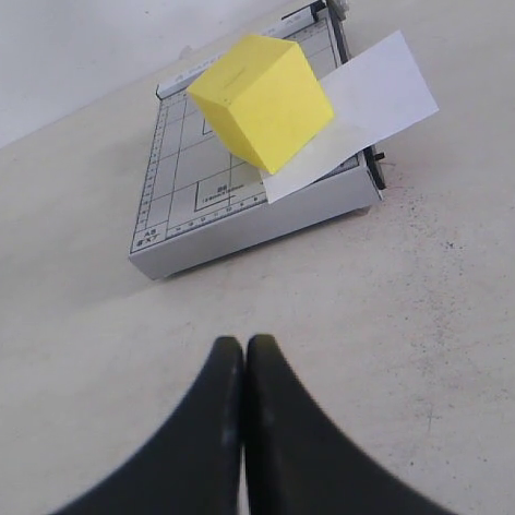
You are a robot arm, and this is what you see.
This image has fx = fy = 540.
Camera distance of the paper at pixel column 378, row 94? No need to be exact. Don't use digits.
Thirty-five centimetres.
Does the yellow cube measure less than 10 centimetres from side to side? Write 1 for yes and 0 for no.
1
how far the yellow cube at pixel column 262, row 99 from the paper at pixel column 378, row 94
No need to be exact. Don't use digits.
Eight centimetres.
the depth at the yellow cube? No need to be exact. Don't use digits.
Thirty-three centimetres.
